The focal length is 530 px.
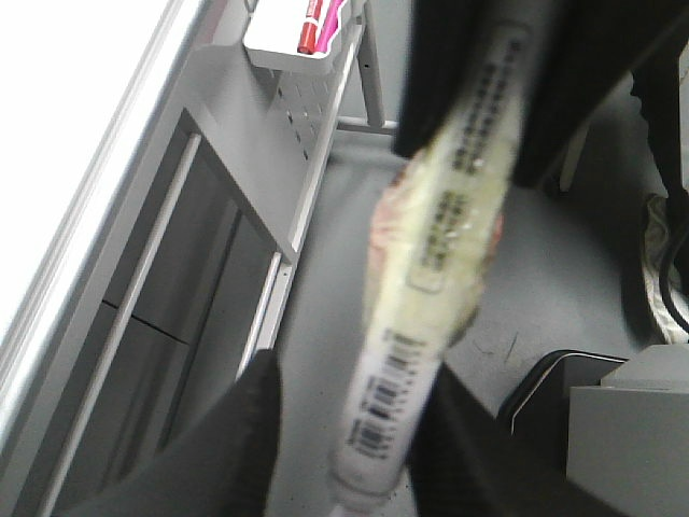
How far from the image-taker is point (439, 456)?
0.087 meters

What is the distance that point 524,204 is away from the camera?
3.624 feet

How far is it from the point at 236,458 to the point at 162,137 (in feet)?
1.070

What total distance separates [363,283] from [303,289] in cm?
12.7

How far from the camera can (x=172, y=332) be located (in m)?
0.912

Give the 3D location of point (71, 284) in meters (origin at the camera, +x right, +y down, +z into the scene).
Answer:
(-0.140, 0.025, 0.274)

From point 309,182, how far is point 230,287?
45.0 centimetres

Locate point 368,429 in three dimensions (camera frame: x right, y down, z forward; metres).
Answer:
(0.004, 0.035, 0.096)

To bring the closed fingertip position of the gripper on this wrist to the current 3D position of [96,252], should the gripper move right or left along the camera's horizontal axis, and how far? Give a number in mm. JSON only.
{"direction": "left", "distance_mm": 136}

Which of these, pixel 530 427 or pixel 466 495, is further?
pixel 530 427

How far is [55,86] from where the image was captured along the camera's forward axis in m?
0.278

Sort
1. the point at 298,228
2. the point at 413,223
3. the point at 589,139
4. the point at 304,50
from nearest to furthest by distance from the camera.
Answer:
the point at 413,223, the point at 304,50, the point at 298,228, the point at 589,139

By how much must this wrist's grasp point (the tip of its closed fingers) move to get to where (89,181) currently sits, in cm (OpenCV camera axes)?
(-13.8, -6.3, 17.3)

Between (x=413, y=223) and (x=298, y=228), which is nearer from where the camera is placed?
(x=413, y=223)

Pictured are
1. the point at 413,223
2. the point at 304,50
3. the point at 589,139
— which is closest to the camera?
the point at 413,223

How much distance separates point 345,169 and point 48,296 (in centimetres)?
97.3

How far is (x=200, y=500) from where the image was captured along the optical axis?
62 millimetres

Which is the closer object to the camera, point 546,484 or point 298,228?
point 546,484

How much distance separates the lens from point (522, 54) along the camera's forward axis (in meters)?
0.083

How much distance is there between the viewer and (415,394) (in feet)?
0.311

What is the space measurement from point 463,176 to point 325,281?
3.359 feet

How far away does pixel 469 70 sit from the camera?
85mm

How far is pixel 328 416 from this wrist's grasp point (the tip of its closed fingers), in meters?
0.929

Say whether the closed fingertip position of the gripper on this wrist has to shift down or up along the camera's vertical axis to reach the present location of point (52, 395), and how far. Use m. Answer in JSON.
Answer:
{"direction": "down", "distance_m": 0.056}

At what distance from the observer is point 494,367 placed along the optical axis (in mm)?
979

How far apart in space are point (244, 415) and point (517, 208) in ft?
3.576

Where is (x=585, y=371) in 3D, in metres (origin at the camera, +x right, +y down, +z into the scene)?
(0.381, 0.213, 0.849)
